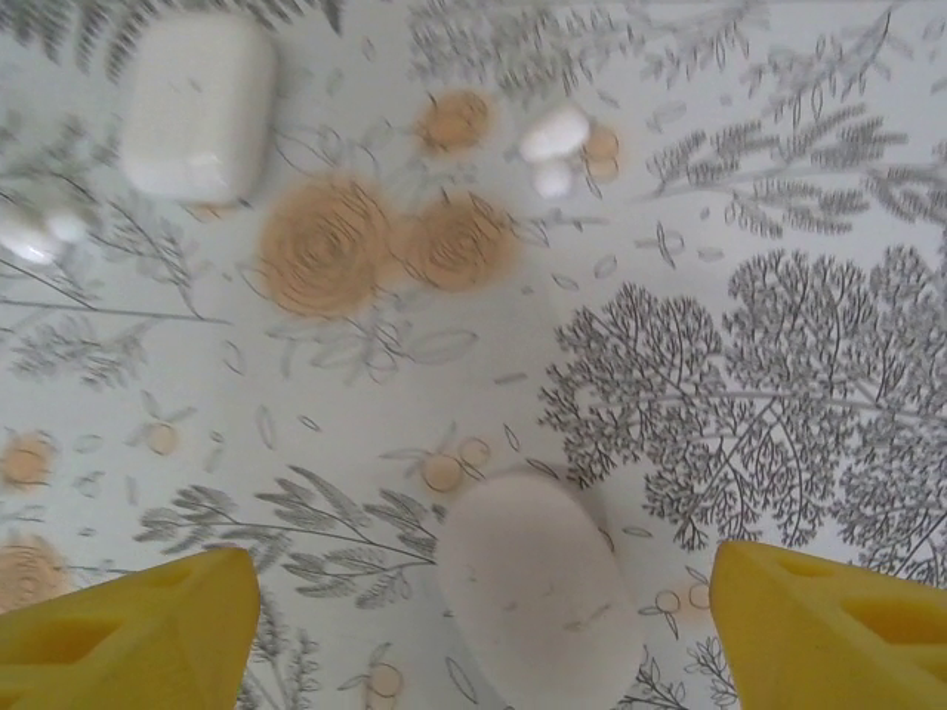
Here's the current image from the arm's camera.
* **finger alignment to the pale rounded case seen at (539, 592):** right by 0.014m, down by 0.036m
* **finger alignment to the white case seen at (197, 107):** left by 0.083m, up by 0.066m
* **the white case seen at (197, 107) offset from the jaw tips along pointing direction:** 0.114m
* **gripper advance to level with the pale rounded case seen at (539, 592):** 0.030m
